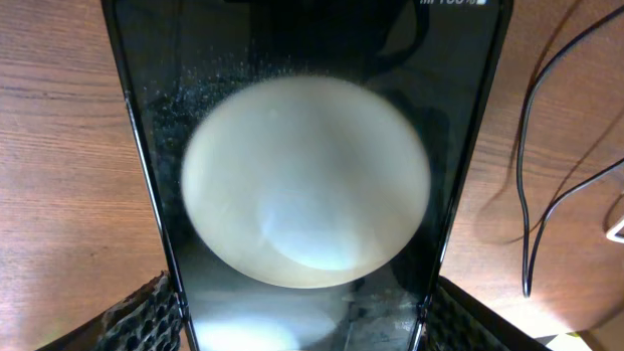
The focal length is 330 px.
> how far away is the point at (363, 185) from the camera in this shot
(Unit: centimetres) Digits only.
7.4
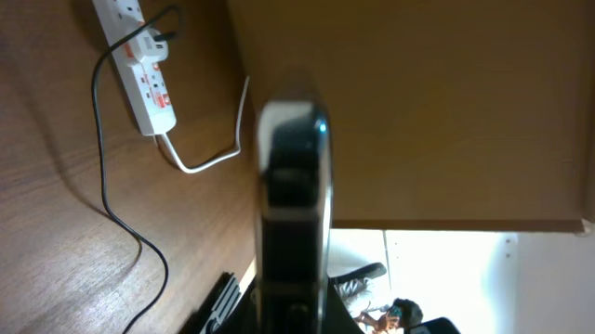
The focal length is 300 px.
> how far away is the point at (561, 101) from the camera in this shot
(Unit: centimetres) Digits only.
64.4
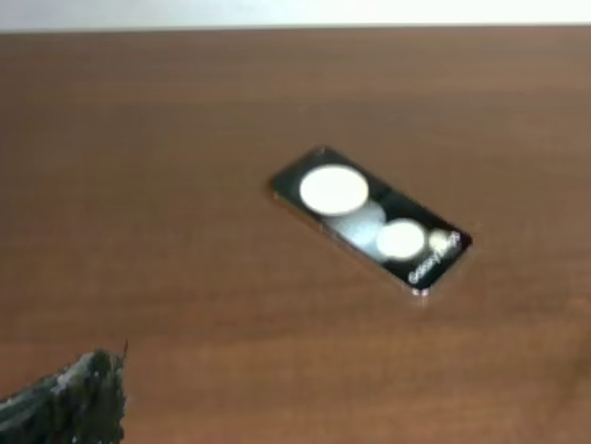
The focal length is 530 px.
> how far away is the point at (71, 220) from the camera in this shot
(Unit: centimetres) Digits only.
44.3
